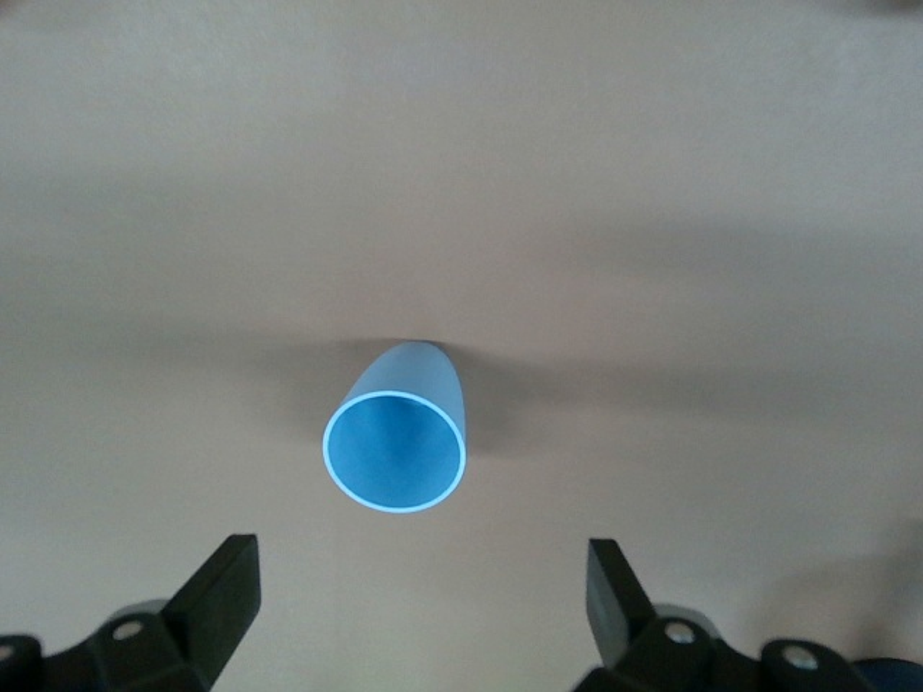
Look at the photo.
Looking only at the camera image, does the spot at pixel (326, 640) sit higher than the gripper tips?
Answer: No.
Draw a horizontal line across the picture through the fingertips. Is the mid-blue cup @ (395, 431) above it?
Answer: Yes.
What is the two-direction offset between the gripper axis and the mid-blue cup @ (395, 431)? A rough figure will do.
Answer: You'd move 3 centimetres to the left and 2 centimetres down.
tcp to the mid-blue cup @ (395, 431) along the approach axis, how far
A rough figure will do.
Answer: The mid-blue cup @ (395, 431) is 22 centimetres ahead.
